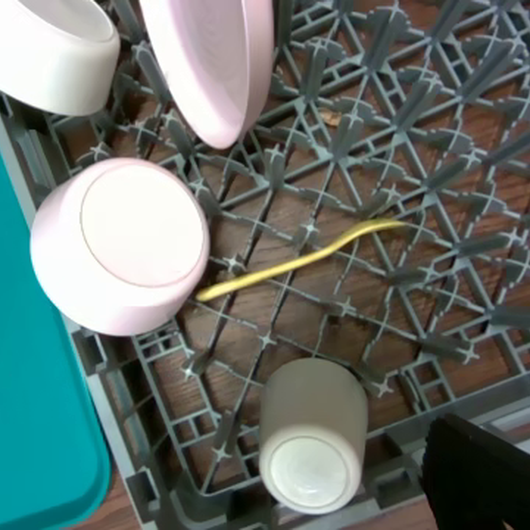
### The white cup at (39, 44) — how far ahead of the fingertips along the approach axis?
about 0.256 m

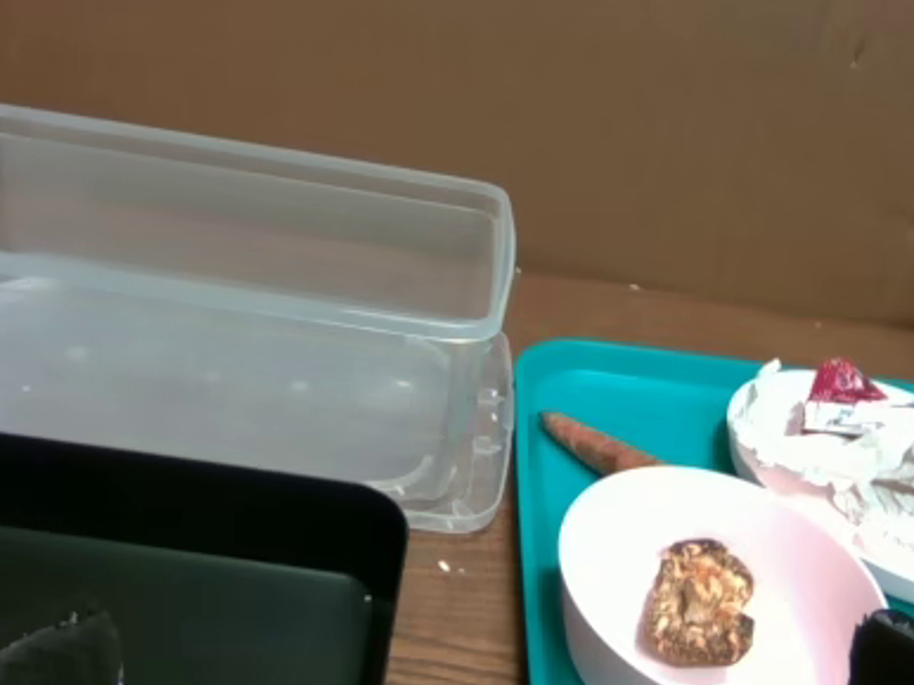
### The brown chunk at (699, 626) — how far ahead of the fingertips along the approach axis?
about 0.146 m

